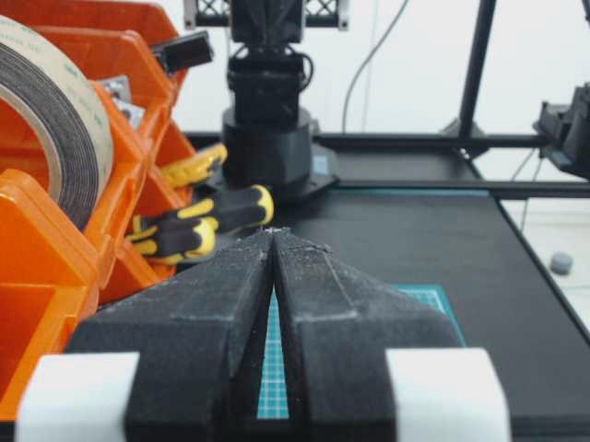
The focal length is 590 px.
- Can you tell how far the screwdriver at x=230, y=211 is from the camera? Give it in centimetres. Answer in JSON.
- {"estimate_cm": 45.5}
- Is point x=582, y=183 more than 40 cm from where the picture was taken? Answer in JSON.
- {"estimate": true}
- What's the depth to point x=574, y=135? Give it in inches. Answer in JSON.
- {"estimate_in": 28.3}
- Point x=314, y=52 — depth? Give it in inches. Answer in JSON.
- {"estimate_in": 62.5}
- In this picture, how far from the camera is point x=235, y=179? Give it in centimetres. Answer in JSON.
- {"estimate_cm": 71.6}
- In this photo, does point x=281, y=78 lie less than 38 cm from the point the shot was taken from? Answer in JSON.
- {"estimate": false}
